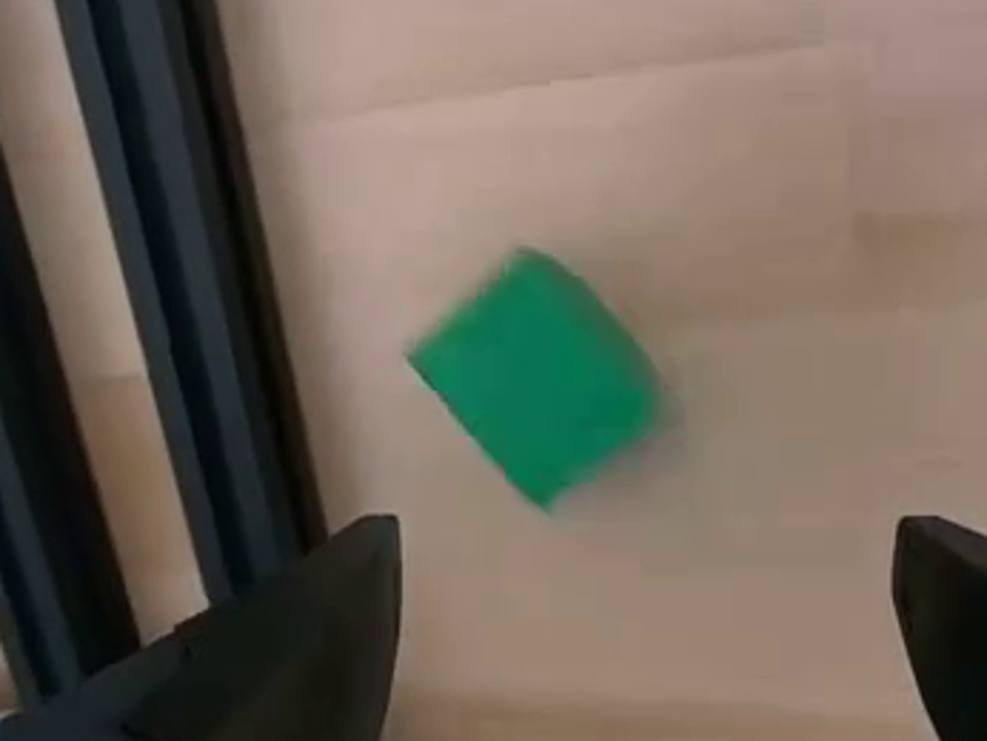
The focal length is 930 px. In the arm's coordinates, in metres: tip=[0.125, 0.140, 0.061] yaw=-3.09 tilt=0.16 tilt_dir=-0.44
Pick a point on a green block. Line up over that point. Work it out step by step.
Green block: pixel (537, 374)
Where the gripper would land: (664, 407)
Offset right in the picture ≈ -0.023 m
Offset up in the picture ≈ 0.009 m
Picture right, in the arm's axes = (cos(yaw), sin(yaw)) = (cos(-3.09), sin(-3.09)) = (-0.999, -0.052)
Picture up, in the arm's axes = (-sin(yaw), cos(yaw)) = (0.052, -0.999)
Move = offset right × picture right + offset up × picture up = -0.023 × (-0.999, -0.052) + 0.009 × (0.052, -0.999) = (0.023, -0.008) m
New position = tip + move = (0.125, 0.140) + (0.023, -0.008) = (0.148, 0.132) m
Length of the move = √(0.023² + (-0.008)²) = 0.024 m
Lined up before the move (within 0.02 m)? 0.024 ≥ 0.02, so no
